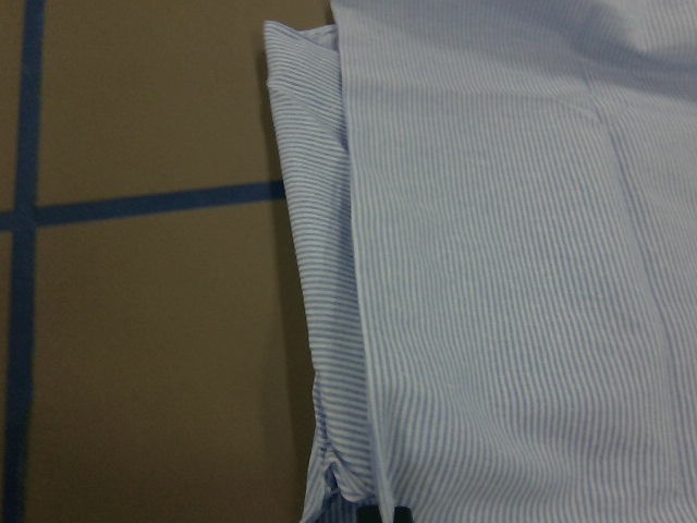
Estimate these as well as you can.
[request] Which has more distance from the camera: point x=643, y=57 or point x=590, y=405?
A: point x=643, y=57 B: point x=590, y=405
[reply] A
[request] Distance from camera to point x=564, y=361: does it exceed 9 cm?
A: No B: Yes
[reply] B
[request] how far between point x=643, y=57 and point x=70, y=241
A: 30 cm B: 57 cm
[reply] A
